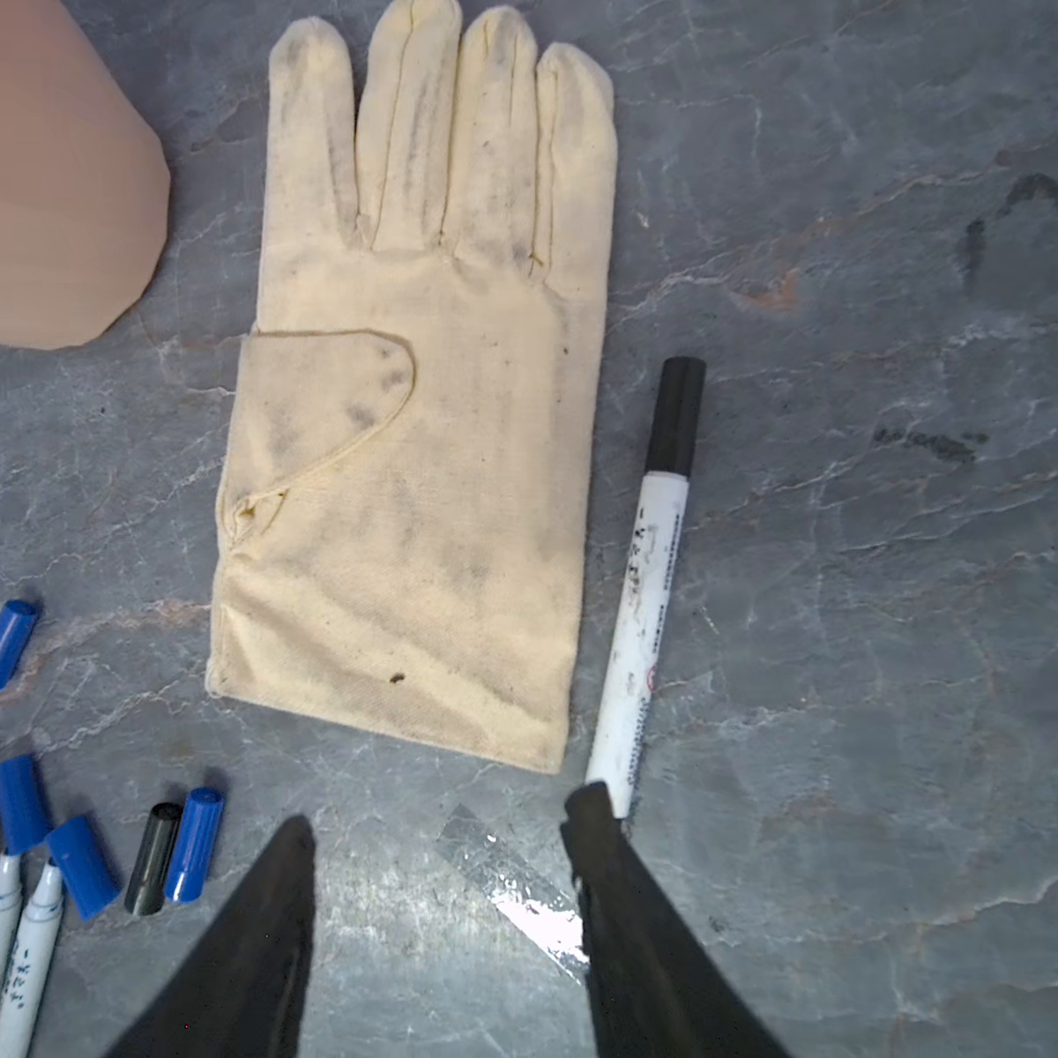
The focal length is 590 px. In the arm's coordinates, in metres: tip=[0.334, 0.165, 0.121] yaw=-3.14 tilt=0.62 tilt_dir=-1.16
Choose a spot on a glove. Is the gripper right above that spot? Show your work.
Glove: at (416, 460)
Spot straight below the gripper: (525, 708)
Error right in the picture ≈ -0.038 m
Error up in the picture ≈ 0.077 m
Picture right, in the arm's axes = (cos(yaw), sin(yaw)) = (cos(-3.14), sin(-3.14)) = (-1.000, -0.002)
Picture up, in the arm's axes = (-sin(yaw), cos(yaw)) = (0.002, -1.000)
Move = error right · picture right + error up · picture up = -0.038 · (-1.000, -0.002) + 0.077 · (0.002, -1.000) = (0.038, -0.077) m
New position = tip + move = (0.334, 0.165) + (0.038, -0.077) = (0.372, 0.088) m
Length of the move = √(0.038² + (-0.077)²) = 0.086 m
Lined up (within 0.02 m)? 0.086 ≥ 0.02, so no
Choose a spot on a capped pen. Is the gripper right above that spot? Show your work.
Capped pen: at (645, 597)
Spot straight below the gripper: (525, 708)
Error right in the picture ≈ 0.037 m
Error up in the picture ≈ 0.034 m
Picture right, in the arm's axes = (cos(yaw), sin(yaw)) = (cos(-3.14), sin(-3.14)) = (-1.000, -0.002)
Picture up, in the arm's axes = (-sin(yaw), cos(yaw)) = (0.002, -1.000)
Move = error right · picture right + error up · picture up = 0.037 · (-1.000, -0.002) + 0.034 · (0.002, -1.000) = (-0.037, -0.034) m
New position = tip + move = (0.334, 0.165) + (-0.037, -0.034) = (0.297, 0.131) m
Length of the move = √((-0.037)² + (-0.034)²) = 0.050 m
Lined up (within 0.02 m)? 0.050 ≥ 0.02, so no
